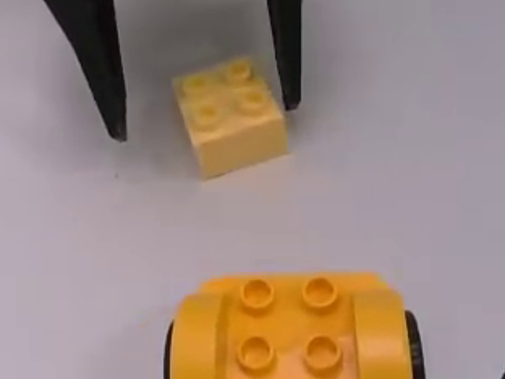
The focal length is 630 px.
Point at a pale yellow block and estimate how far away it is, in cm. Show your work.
Pixel: (230, 110)
Edge pixels: (217, 67), (248, 164)
Apparent size = sqrt((248 - 217)^2 + (164 - 67)^2) = 102 px
Real size: about 3.8 cm
Distance from the camera = focal length * real size / apparent size = 630 * 3.8 / 102 = 23.5 cm
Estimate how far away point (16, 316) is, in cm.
20.6
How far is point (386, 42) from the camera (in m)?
0.253
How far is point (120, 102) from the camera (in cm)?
21.8
